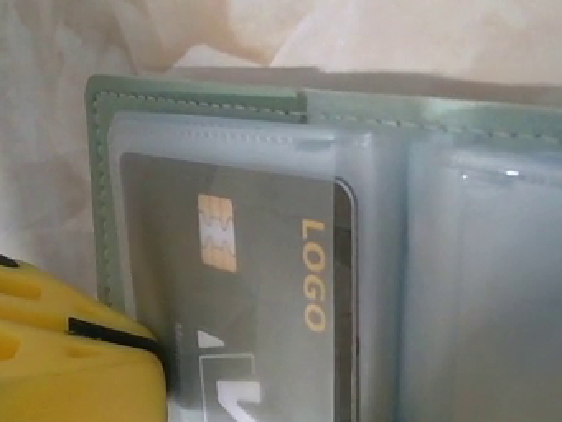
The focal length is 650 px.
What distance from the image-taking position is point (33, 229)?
17.0cm

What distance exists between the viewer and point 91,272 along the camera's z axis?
0.498ft

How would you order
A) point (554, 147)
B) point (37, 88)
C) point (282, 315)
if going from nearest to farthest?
point (554, 147) < point (282, 315) < point (37, 88)

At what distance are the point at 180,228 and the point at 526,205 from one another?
5.9cm

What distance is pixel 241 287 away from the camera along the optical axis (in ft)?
0.323

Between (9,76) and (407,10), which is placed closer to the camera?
(407,10)

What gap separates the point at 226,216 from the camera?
3.88 inches

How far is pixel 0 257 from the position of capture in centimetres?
13.2

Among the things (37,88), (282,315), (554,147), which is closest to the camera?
(554,147)

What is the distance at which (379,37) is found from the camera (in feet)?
0.275

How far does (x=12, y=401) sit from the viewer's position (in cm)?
8.5

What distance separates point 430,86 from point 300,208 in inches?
0.91

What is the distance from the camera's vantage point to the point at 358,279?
8.3cm

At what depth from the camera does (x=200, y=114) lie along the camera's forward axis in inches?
4.25

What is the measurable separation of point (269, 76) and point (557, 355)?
0.058m

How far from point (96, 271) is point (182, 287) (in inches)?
1.87

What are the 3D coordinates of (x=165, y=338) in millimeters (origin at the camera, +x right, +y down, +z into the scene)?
(-20, 23, 117)

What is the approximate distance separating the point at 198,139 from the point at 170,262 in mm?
23

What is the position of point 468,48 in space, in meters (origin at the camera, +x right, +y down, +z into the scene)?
(0.022, -0.019, 0.075)

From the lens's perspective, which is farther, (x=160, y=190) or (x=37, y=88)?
(x=37, y=88)

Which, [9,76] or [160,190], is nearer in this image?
[160,190]

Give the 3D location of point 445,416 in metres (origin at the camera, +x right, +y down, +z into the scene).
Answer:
(0.021, 0.026, 0.078)
